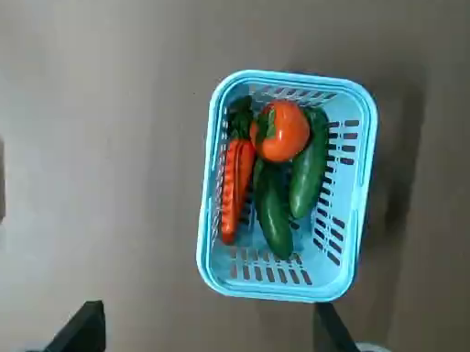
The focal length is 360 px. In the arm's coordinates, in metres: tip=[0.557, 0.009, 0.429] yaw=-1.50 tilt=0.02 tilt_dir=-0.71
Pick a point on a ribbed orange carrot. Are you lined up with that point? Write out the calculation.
Ribbed orange carrot: at (232, 190)
Spot straight below the gripper: (222, 191)
Error right in the picture ≈ 0.014 m
Error up in the picture ≈ 0.003 m
Picture right, in the arm's axes = (cos(yaw), sin(yaw)) = (cos(-1.50), sin(-1.50)) = (0.071, -0.997)
Picture up, in the arm's axes = (-sin(yaw), cos(yaw)) = (0.997, 0.071)
Move = error right · picture right + error up · picture up = 0.014 · (0.071, -0.997) + 0.003 · (0.997, 0.071) = (0.004, -0.014) m
Goal = tip + move = (0.557, 0.009) + (0.004, -0.014) = (0.561, -0.005) m
Length of the move = √(0.004² + (-0.014)²) = 0.015 m
Lined up (within 0.02 m)? 0.015 < 0.02, so yes
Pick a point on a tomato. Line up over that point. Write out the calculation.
Tomato: at (280, 131)
Spot straight below the gripper: (222, 191)
Error right in the picture ≈ 0.080 m
Error up in the picture ≈ 0.089 m
Picture right, in the arm's axes = (cos(yaw), sin(yaw)) = (cos(-1.50), sin(-1.50)) = (0.071, -0.997)
Picture up, in the arm's axes = (-sin(yaw), cos(yaw)) = (0.997, 0.071)
Move = error right · picture right + error up · picture up = 0.080 · (0.071, -0.997) + 0.089 · (0.997, 0.071) = (0.094, -0.073) m
Goal = tip + move = (0.557, 0.009) + (0.094, -0.073) = (0.651, -0.064) m
Length of the move = √(0.094² + (-0.073)²) = 0.119 m
Lined up to begin with (within 0.02 m)? 0.119 ≥ 0.02, so no
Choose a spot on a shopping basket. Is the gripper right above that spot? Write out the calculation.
Shopping basket: at (353, 225)
Spot straight below the gripper: (222, 191)
Error right in the picture ≈ 0.164 m
Error up in the picture ≈ -0.031 m
Picture right, in the arm's axes = (cos(yaw), sin(yaw)) = (cos(-1.50), sin(-1.50)) = (0.071, -0.997)
Picture up, in the arm's axes = (-sin(yaw), cos(yaw)) = (0.997, 0.071)
Move = error right · picture right + error up · picture up = 0.164 · (0.071, -0.997) + (-0.031) · (0.997, 0.071) = (-0.019, -0.166) m
Goal = tip + move = (0.557, 0.009) + (-0.019, -0.166) = (0.538, -0.157) m
Length of the move = √((-0.019)² + (-0.166)²) = 0.167 m
Lined up (within 0.02 m)? 0.167 ≥ 0.02, so no
